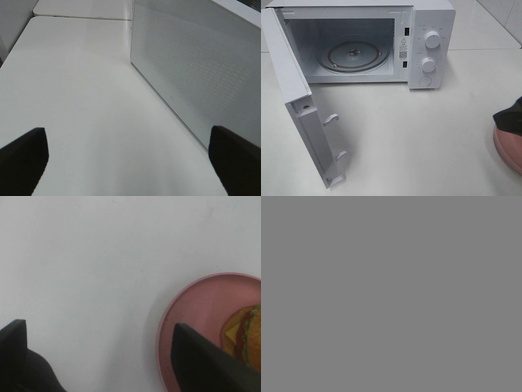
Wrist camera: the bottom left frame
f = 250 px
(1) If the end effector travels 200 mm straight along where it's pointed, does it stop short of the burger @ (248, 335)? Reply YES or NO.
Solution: NO.
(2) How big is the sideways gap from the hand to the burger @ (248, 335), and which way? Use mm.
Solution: right: 161
